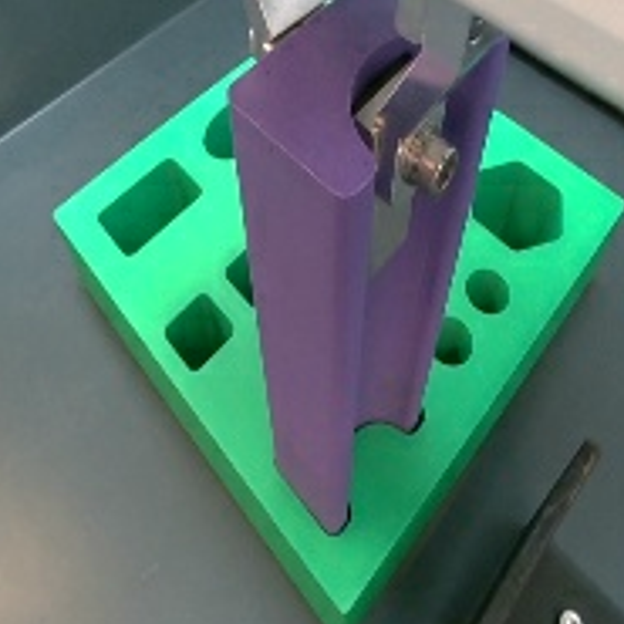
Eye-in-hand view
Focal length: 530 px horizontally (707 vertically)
which farther the spot at pixel (349,389) vs the spot at pixel (241,440)	The spot at pixel (241,440)
the spot at pixel (581,153) vs the spot at pixel (359,568) depth delta	17.1 cm
nearest to cam (the spot at pixel (25,48)|the spot at pixel (372,129))	The spot at pixel (372,129)
depth of the spot at pixel (315,403)	16.0 cm
